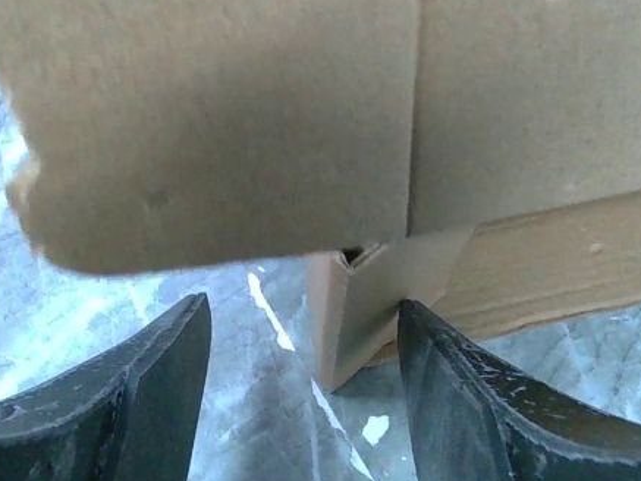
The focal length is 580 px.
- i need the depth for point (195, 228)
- 7.4 cm
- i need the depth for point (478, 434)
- 8.1 cm
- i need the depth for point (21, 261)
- 19.3 cm
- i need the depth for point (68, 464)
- 6.8 cm
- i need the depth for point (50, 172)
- 6.1 cm
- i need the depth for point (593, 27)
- 6.9 cm
